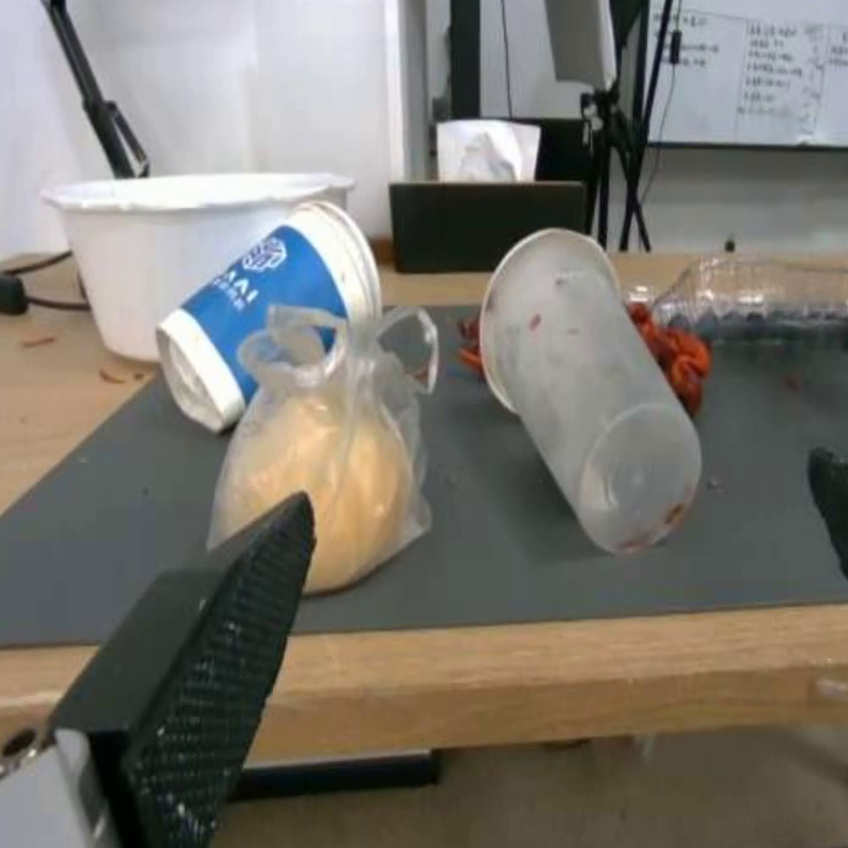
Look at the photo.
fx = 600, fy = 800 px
> depth from camera for the white bowl
Approximately 39.7cm.
> How far do you reckon the white bowl is from the frosted cup?
Approximately 31.1cm.
> How big is the frosted cup along its longest side?
Approximately 14.9cm.
> Along the viewing direction, how far away is the frosted cup?
Approximately 25.4cm.
